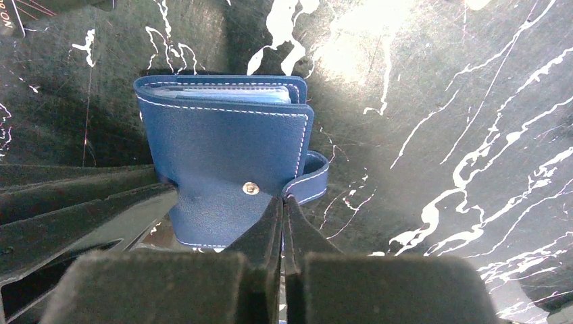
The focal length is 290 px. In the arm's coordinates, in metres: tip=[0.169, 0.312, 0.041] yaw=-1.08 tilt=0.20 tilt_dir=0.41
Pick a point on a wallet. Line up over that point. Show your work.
Wallet: at (228, 123)
Where the gripper would land: (282, 170)
Gap right in the image ≈ -0.023 m
Gap up in the image ≈ 0.045 m
Image right, in the arm's axes = (cos(yaw), sin(yaw)) = (cos(-1.08), sin(-1.08)) = (0.471, -0.882)
Image up, in the arm's axes = (-sin(yaw), cos(yaw)) = (0.882, 0.471)
Move = gap right × image right + gap up × image up = -0.023 × (0.471, -0.882) + 0.045 × (0.882, 0.471) = (0.029, 0.041) m
Goal = tip + move = (0.169, 0.312) + (0.029, 0.041) = (0.198, 0.353) m
Length of the move = √(0.029² + 0.041²) = 0.050 m
Lined up before moving (within 0.02 m)? 0.050 ≥ 0.02, so no
